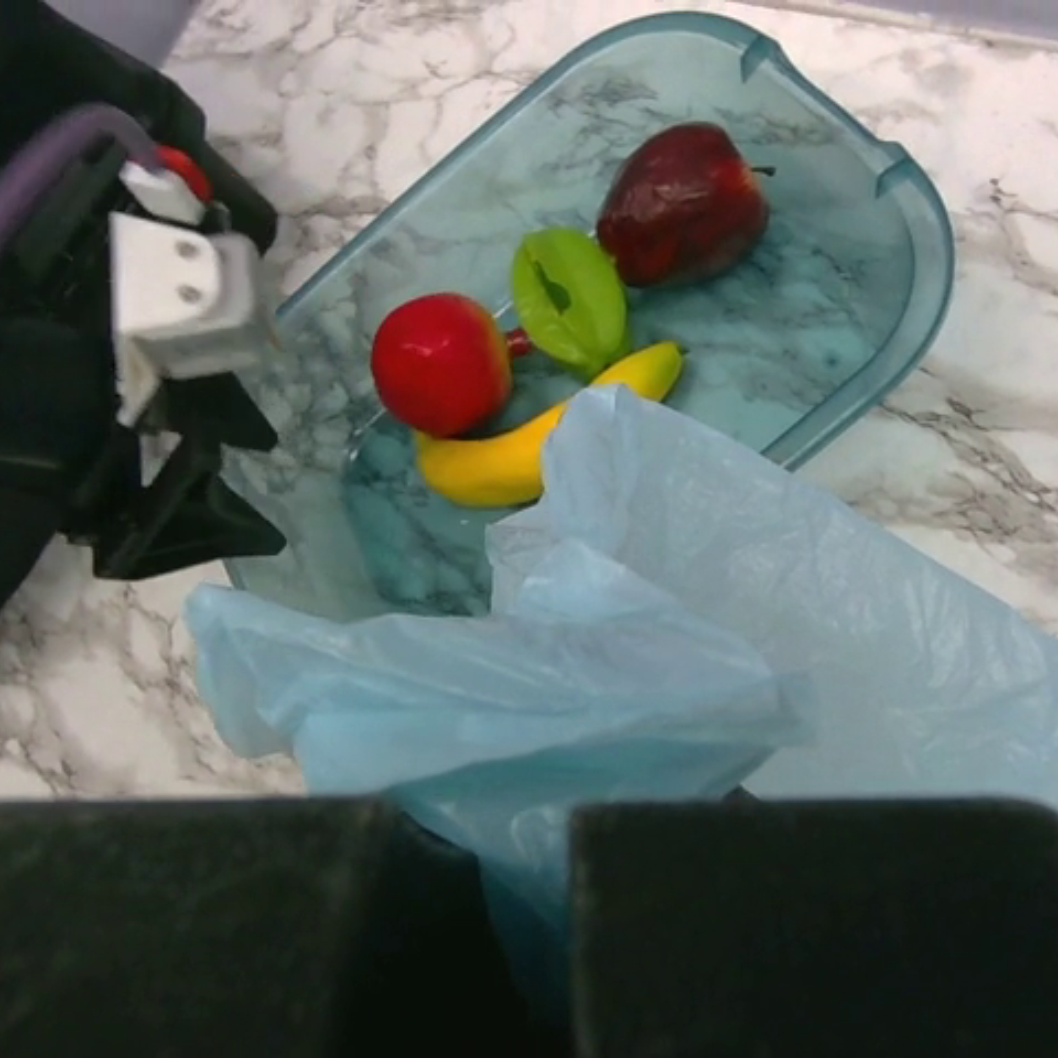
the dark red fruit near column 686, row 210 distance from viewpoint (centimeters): 41.5
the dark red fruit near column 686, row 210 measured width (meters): 0.081
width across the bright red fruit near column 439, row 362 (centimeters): 7.0
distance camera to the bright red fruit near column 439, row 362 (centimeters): 43.3
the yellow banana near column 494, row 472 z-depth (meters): 0.443
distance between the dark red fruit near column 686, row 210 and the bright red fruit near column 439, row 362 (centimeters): 14.2
